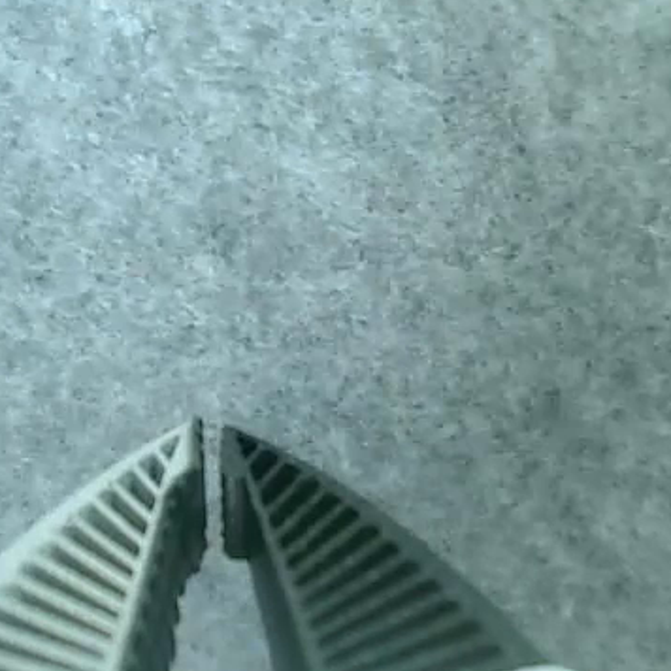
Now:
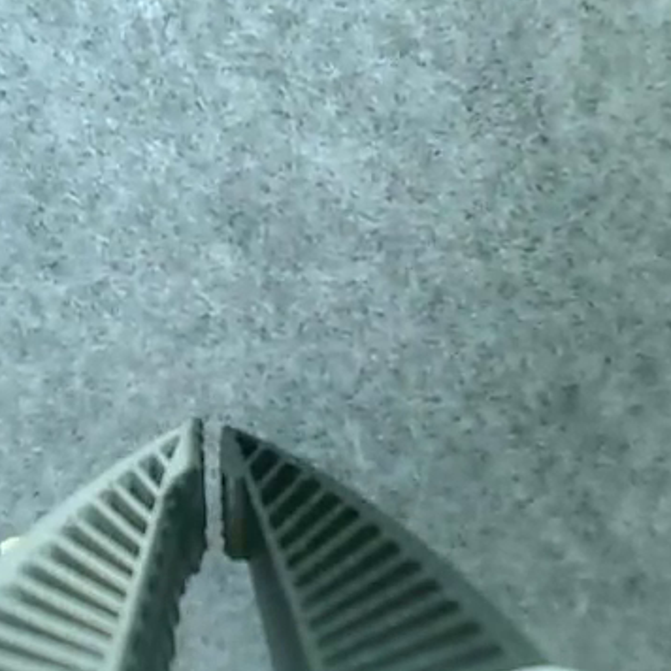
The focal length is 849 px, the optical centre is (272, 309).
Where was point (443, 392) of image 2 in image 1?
[427, 399]
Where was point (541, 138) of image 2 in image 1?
[518, 148]
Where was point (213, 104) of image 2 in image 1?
[194, 118]
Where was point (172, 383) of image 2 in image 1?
[158, 393]
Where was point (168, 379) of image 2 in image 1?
[154, 389]
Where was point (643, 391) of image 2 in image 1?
[624, 395]
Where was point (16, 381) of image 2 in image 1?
[4, 392]
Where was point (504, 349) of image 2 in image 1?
[486, 355]
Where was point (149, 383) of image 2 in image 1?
[136, 393]
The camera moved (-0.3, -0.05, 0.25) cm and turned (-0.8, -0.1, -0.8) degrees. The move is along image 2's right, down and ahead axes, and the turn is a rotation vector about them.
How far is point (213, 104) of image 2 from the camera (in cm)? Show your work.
Match in image 1: (194, 118)
Lens distortion: small
With the camera's turn undone = (194, 118) rotated by (0.8, 0.1, 0.8) degrees = (198, 104)
Shift in x = 198 − 213 = -15 px
Pixels from centre = 198 − 272 = -74 px
Depth = (focal length × move right − pixels from centre × move ahead) / shift = (849 × (-0.3) − (-74) × 0.25) / (-15) = (-254.7 − (-18.5)) / (-15) = -236.2 / (-15) = 15.7 cm
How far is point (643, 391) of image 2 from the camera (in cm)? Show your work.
Match in image 1: (624, 395)
Lens distortion: small
With the camera's turn undone = (624, 395) rotated by (0.8, 0.1, 0.8) degrees = (624, 388)
Shift in x = 624 − 643 = -19 px
Pixels from centre = 624 − 272 = 352 px
Depth = (focal length × move right − pixels from centre × move ahead) / shift = (849 × (-0.3) − 352 × 0.25) / (-19) = (-254.7 − 88) / (-19) = -342.7 / (-19) = 18.0 cm
